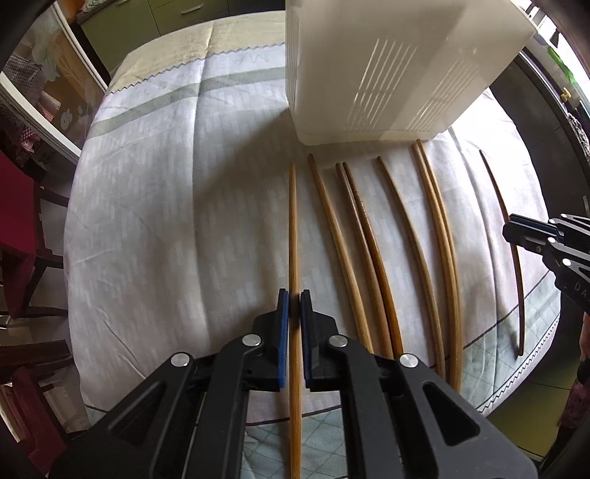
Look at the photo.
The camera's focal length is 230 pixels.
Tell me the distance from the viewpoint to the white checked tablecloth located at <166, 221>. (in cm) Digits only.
14.3

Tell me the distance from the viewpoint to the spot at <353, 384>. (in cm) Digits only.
6.0

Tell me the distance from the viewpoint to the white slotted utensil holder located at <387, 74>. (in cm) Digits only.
8.8

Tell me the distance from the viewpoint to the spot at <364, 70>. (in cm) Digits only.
8.6

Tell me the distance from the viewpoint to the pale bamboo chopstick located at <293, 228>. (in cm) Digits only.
13.9

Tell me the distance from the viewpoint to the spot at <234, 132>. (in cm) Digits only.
15.9

